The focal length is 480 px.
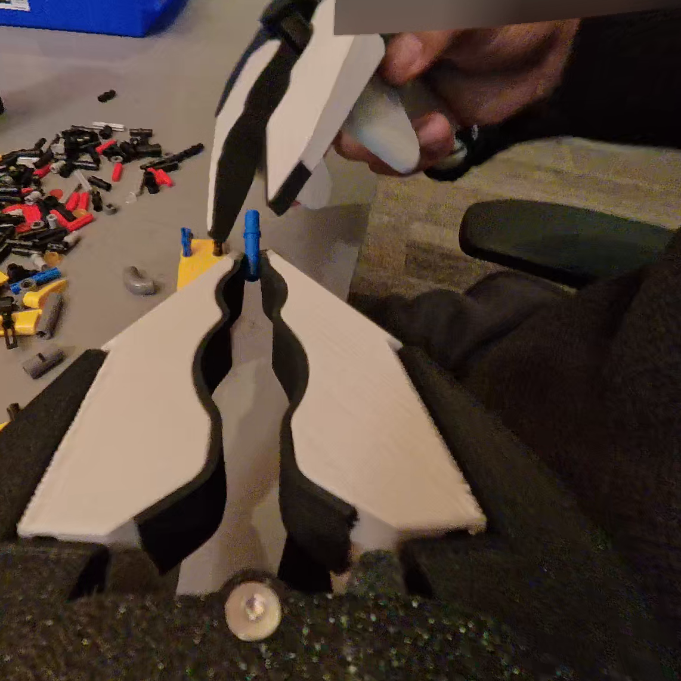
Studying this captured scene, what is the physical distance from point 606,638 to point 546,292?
0.36 metres

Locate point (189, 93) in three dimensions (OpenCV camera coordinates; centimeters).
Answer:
(-12.6, -20.5, 36.5)

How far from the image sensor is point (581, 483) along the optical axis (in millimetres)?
179

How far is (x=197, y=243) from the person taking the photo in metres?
0.24

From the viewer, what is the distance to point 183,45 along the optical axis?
0.42 metres

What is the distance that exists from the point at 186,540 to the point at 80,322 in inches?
6.86

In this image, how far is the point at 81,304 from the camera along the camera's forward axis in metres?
0.22

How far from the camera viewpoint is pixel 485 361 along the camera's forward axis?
10.96 inches

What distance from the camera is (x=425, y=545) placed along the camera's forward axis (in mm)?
68

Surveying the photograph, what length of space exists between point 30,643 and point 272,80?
0.19 m

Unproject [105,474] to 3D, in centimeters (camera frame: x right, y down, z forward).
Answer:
(-3.5, 2.0, 6.7)

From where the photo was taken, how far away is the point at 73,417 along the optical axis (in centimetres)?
7.5

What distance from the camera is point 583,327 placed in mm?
232

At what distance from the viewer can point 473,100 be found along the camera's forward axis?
22.5 cm

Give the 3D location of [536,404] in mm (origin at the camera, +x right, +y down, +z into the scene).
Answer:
(77, 25, 218)

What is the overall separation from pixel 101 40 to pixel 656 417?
51.0cm
